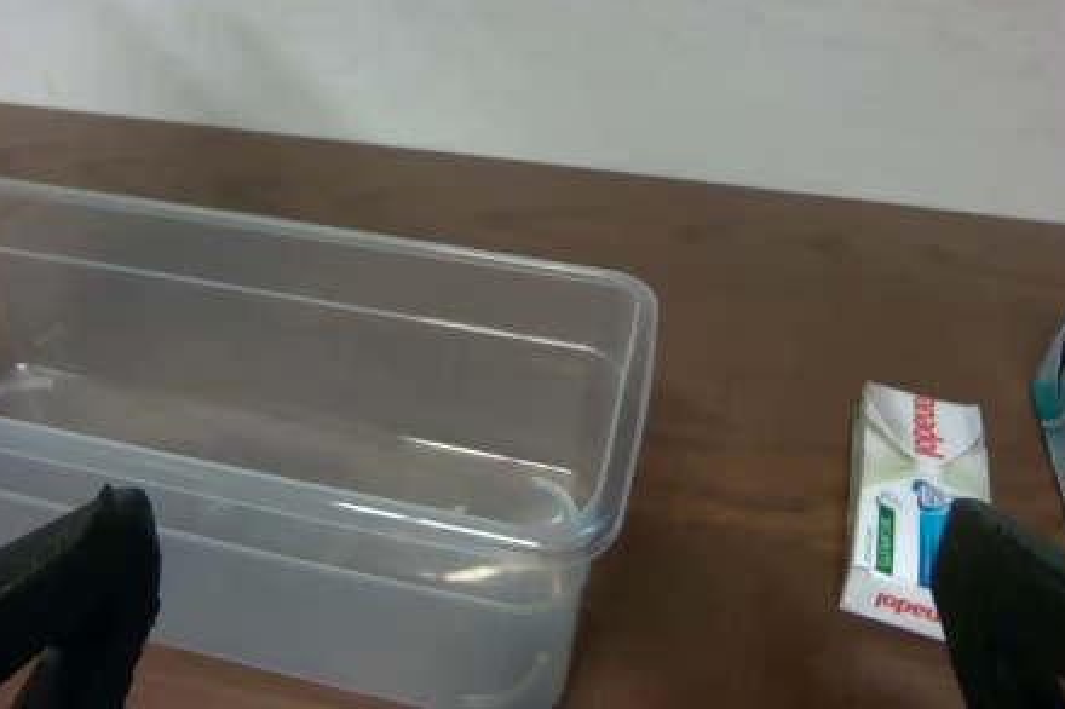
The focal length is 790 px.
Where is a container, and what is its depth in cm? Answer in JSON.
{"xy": [361, 395], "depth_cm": 34.8}
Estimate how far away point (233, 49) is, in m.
0.635
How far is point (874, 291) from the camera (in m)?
0.486
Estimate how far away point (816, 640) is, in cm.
27.6
